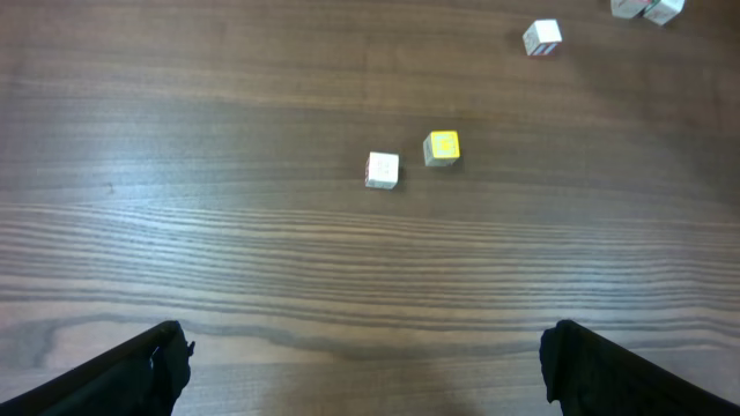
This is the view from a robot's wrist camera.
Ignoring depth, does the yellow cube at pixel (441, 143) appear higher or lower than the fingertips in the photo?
The yellow cube at pixel (441, 143) is higher in the photo.
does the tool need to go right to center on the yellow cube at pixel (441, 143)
yes
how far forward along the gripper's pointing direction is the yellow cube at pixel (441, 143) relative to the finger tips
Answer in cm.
Estimated 32.0 cm.
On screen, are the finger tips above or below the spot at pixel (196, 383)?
In the photo, the finger tips are above the spot at pixel (196, 383).
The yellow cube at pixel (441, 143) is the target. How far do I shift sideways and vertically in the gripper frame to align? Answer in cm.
You'd move 7.4 cm right and 4.2 cm down.
